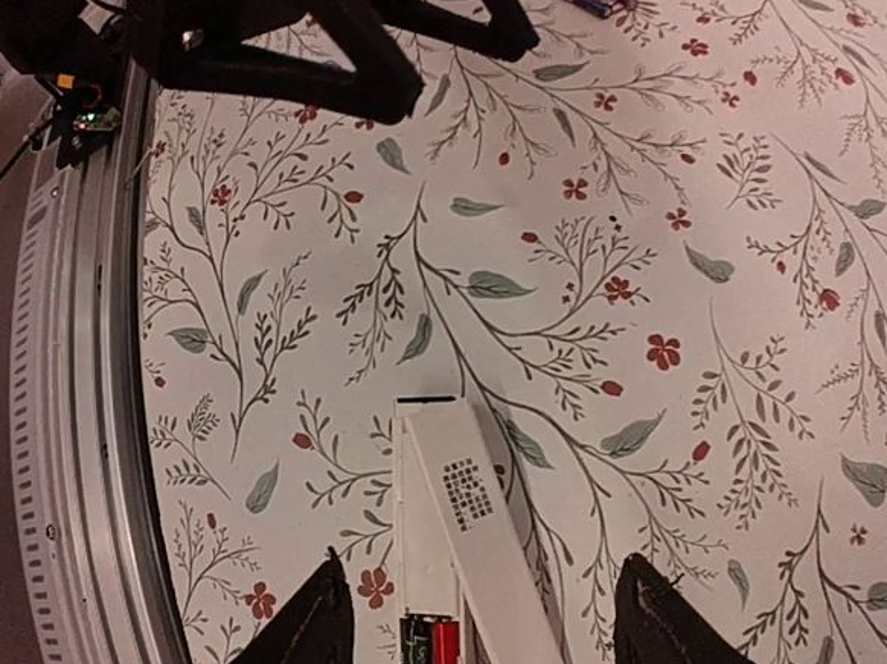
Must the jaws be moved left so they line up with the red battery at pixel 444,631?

yes

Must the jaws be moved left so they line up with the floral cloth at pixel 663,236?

no

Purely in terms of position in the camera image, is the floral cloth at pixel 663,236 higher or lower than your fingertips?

higher

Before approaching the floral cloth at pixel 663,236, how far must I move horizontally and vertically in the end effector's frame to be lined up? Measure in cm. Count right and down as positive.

(9.1, -2.0)

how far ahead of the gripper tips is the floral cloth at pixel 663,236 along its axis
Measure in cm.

17.1

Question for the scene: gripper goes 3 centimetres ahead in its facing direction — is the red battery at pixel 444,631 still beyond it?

yes

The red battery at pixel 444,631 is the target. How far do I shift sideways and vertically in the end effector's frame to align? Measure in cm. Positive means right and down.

(-1.3, 10.4)

